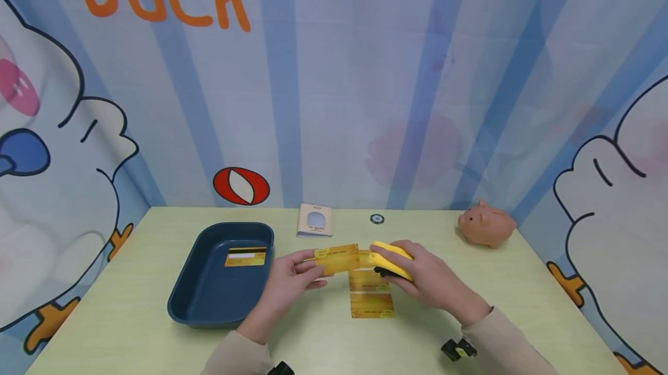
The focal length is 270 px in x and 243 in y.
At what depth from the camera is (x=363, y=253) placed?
53.5cm

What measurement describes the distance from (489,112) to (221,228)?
26.21 inches

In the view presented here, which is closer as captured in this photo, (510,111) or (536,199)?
(510,111)

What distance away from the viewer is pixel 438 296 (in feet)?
1.365

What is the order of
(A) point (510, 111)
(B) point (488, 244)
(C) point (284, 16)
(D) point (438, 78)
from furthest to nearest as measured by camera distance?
(B) point (488, 244) > (A) point (510, 111) > (D) point (438, 78) > (C) point (284, 16)

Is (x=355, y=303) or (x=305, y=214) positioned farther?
(x=305, y=214)

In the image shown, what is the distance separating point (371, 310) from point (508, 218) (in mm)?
405

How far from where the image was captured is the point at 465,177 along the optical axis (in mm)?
720

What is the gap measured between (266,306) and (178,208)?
453 mm

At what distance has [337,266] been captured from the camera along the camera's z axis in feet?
1.628

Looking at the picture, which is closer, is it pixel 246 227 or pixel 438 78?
pixel 438 78

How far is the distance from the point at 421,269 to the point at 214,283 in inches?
16.29

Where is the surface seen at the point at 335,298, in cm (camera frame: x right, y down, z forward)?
(0.2, 25.2, 55.3)

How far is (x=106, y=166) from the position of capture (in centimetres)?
58.5

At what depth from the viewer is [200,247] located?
0.576 meters

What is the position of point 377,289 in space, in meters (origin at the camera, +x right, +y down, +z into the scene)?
(0.092, 0.240, 0.576)

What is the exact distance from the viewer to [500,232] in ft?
2.115

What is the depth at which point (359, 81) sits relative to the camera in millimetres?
530

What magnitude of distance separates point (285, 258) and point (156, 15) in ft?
1.602

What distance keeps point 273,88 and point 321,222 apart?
0.368m

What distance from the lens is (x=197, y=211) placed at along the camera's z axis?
2.337ft

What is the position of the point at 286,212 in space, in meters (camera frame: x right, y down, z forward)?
(-0.130, 0.075, 0.732)

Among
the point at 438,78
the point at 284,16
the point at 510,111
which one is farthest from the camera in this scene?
the point at 510,111
